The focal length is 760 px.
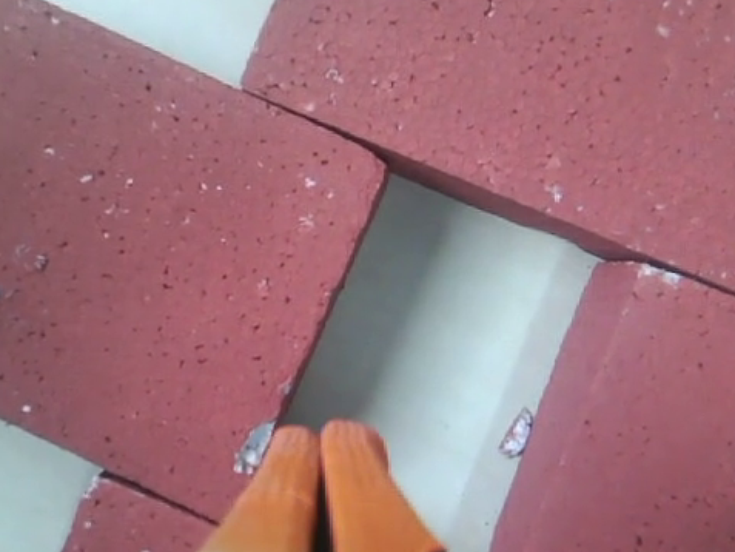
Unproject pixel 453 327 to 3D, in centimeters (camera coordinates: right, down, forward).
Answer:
(3.0, 1.8, 27.0)

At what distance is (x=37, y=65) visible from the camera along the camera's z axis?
22.5 cm

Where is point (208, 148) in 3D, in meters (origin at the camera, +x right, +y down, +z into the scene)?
(-0.047, -0.038, 0.225)

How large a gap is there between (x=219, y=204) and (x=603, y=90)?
116mm

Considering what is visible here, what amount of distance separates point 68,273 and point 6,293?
20 millimetres

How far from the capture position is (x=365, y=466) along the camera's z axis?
10.0 cm

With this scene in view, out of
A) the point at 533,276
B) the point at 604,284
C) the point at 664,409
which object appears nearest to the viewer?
the point at 664,409

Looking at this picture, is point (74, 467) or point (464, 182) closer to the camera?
point (464, 182)

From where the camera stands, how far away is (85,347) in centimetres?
22.6

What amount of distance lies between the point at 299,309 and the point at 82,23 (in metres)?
0.107

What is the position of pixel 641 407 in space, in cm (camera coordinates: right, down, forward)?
(7.8, 3.8, 22.3)

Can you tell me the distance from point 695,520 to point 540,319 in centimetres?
7.8

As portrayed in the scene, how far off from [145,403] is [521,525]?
0.120 m

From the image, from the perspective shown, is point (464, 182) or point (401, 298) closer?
point (464, 182)

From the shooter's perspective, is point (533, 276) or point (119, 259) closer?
point (119, 259)

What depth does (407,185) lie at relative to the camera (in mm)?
269

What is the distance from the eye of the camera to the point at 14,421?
226 mm

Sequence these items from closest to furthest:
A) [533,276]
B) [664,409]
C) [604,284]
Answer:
1. [664,409]
2. [604,284]
3. [533,276]

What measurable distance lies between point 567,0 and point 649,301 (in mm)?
89

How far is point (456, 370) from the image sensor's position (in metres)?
0.270

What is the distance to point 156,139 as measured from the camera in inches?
8.84

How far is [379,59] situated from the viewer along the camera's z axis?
0.733 ft

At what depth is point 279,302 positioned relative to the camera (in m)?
0.225
